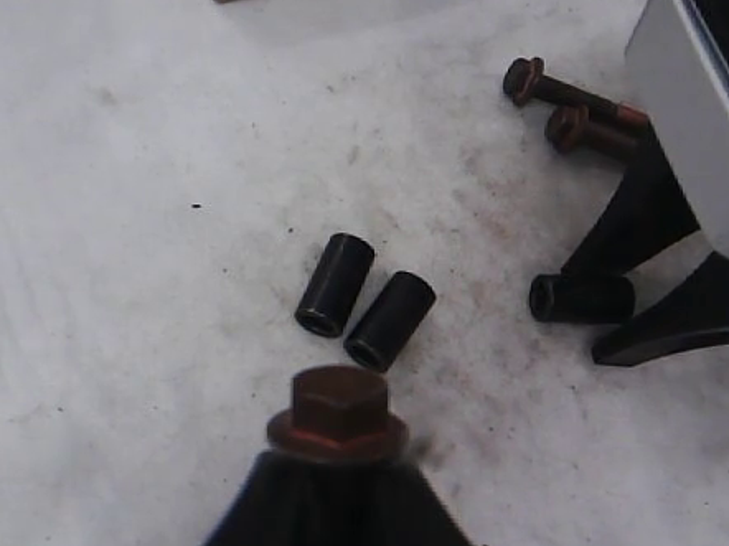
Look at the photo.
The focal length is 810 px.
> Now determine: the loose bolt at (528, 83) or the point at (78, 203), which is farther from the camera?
loose bolt at (528, 83)
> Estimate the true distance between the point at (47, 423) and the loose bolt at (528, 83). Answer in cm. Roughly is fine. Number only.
22
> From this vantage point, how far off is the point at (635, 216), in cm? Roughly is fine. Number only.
28
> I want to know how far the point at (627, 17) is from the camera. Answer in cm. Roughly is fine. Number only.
38
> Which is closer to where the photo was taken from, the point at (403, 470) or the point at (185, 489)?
point at (403, 470)
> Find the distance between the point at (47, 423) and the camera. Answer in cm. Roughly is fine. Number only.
25
